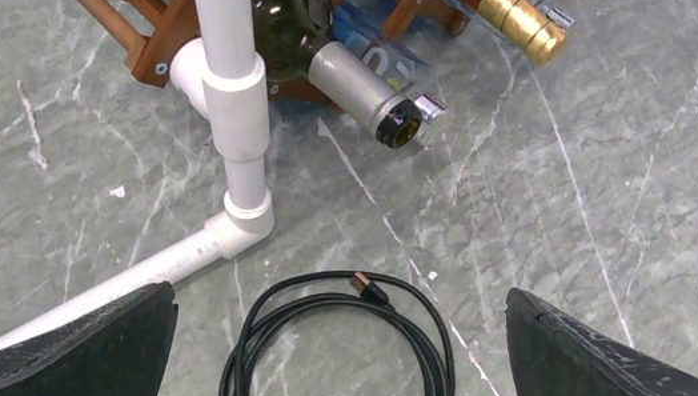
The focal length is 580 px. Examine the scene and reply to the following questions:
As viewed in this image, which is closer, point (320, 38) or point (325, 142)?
point (320, 38)

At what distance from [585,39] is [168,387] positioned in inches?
20.21

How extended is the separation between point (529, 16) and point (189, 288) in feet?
1.03

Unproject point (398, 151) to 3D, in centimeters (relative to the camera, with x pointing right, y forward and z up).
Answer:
(4.4, 50.4, 4.0)

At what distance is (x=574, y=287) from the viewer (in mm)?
444

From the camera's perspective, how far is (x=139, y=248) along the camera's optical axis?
0.44 metres

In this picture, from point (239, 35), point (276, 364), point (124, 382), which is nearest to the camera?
point (124, 382)

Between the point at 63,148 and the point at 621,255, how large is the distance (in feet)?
1.54

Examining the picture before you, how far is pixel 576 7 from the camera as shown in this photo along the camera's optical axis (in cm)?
62.0

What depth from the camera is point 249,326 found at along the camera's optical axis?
399 millimetres

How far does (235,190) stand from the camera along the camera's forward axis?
389 millimetres

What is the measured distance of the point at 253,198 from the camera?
1.304 ft

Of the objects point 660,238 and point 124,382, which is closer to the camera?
point 124,382

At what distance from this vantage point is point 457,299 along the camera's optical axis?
434 millimetres

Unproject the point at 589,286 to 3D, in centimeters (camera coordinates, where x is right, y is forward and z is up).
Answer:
(19.0, 44.6, -7.0)

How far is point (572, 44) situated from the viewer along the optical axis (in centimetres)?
59.0

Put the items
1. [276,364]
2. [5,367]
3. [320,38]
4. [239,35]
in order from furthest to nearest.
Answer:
[276,364], [320,38], [239,35], [5,367]

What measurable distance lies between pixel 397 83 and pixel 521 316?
1.096 feet

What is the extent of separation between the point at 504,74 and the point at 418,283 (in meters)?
0.24

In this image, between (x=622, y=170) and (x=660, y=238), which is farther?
(x=622, y=170)

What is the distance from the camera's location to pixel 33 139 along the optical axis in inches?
19.31

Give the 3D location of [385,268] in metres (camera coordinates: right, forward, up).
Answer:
(0.029, 0.444, -0.055)

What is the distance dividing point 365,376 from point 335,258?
95 mm
